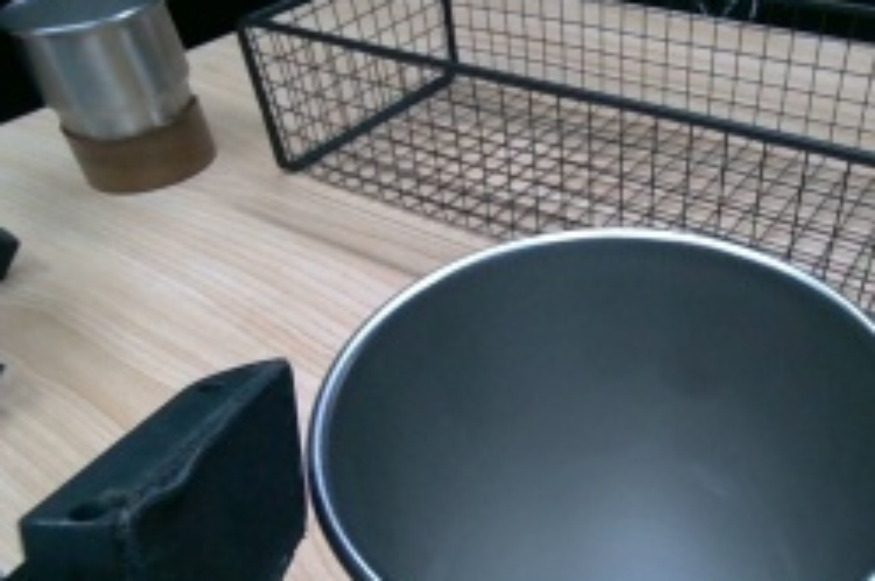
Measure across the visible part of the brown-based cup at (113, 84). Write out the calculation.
Real size ≈ 6.5 cm
Endpoints: (52, 104), (185, 62)
Size in pixels = √((185 - 52)² + (104 - 62)²) = 139 px
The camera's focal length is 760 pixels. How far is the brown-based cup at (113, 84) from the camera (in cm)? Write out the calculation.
Distance = focal length × real size / size in pixels = 760 × 6.5 / 139 = 35.5 cm
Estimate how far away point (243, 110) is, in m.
0.467
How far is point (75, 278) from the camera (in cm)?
34.2
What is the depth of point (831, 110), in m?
0.425
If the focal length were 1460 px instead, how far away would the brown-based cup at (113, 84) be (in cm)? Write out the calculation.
Distance = focal length × real size / size in pixels = 1460 × 6.5 / 139 = 68.3 cm
